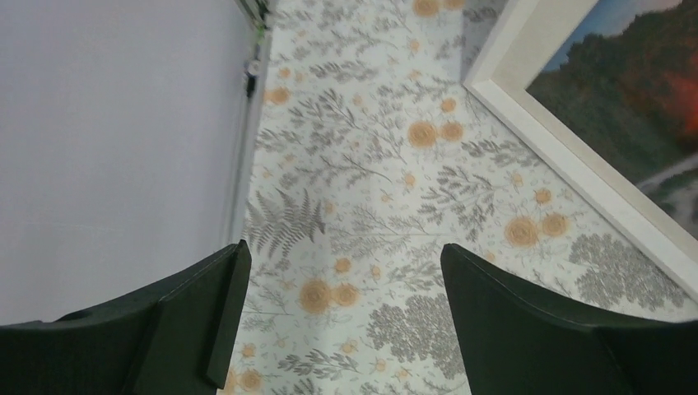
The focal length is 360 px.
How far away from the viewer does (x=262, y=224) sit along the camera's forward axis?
0.508 m

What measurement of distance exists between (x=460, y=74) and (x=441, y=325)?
1.123ft

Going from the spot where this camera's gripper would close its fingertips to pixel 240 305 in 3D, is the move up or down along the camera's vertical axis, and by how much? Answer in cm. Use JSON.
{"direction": "down", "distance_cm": 2.1}

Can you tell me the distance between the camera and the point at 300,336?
0.471m

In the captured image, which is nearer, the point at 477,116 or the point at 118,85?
the point at 118,85

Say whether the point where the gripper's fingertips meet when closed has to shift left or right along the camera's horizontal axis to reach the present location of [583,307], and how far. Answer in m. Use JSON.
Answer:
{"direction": "right", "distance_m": 0.054}

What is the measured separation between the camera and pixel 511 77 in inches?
17.74

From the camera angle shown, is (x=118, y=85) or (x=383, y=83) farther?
(x=383, y=83)

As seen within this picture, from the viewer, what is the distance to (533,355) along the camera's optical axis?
0.239 ft

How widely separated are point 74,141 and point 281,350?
33.6 centimetres

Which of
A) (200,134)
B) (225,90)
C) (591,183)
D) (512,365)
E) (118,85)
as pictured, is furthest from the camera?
(225,90)

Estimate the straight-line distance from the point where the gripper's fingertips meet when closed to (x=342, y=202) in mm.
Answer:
345

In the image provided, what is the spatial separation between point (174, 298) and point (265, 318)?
1.402ft

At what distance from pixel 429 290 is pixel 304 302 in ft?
0.547

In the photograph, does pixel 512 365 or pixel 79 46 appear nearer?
pixel 512 365

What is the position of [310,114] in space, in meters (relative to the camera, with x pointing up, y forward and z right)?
(0.128, 0.525, -0.059)

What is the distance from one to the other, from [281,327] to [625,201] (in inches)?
18.38

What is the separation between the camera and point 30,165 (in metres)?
0.277

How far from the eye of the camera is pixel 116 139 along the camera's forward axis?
1.164 feet

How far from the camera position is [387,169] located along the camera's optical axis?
0.491 m

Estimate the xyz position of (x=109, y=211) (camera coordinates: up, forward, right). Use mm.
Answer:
(-11, 354, -243)

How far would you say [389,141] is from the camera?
19.59 inches

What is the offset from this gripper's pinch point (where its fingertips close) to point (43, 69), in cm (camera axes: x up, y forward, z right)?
(12.5, 13.3, -24.5)

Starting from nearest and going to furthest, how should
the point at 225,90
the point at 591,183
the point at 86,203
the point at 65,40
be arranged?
the point at 65,40 → the point at 86,203 → the point at 591,183 → the point at 225,90

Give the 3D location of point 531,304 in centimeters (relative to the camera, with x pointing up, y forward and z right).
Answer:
(-2.3, 7.9, 4.0)

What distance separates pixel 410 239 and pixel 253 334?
0.822ft

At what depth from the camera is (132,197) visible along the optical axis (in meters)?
0.383
